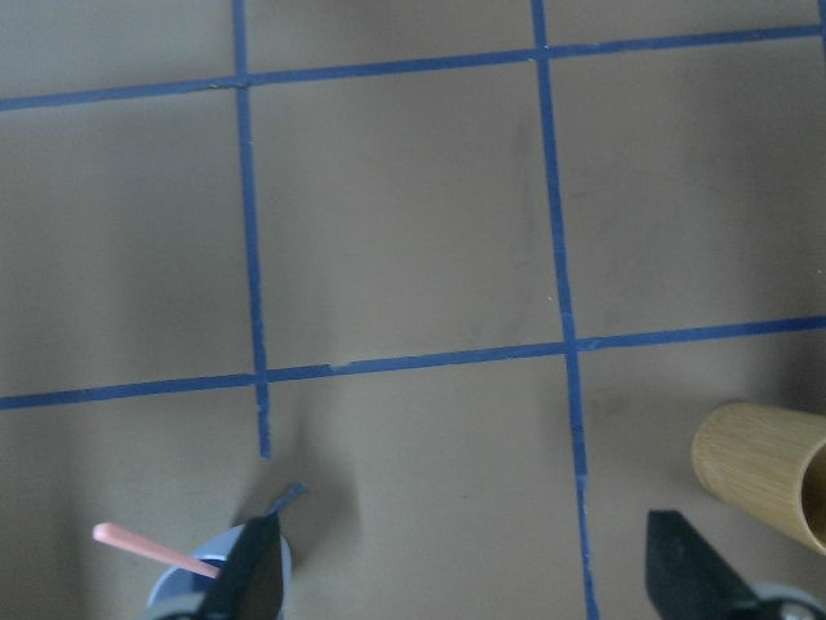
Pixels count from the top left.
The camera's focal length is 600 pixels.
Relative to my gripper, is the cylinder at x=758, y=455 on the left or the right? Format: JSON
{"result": "right"}
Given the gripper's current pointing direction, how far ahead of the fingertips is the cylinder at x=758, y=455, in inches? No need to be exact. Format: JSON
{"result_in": 9}
